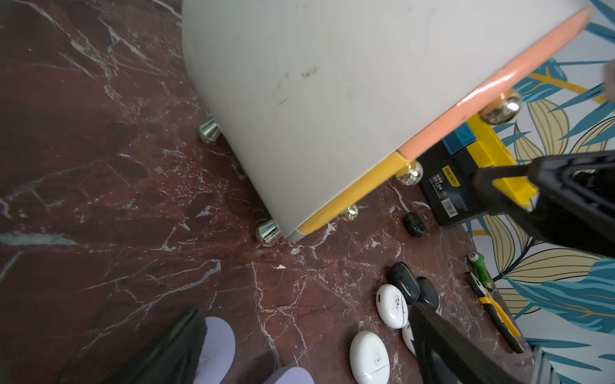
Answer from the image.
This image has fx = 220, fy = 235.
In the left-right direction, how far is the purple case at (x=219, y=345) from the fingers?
6.1 cm to the left
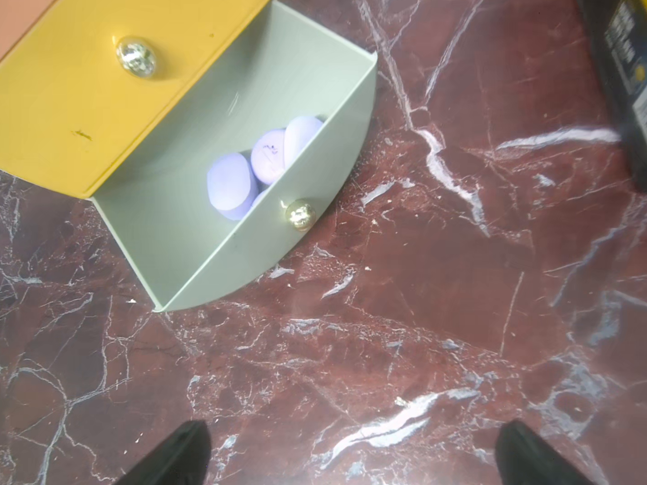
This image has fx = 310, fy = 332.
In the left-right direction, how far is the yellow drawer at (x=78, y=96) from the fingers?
17.8 cm to the left
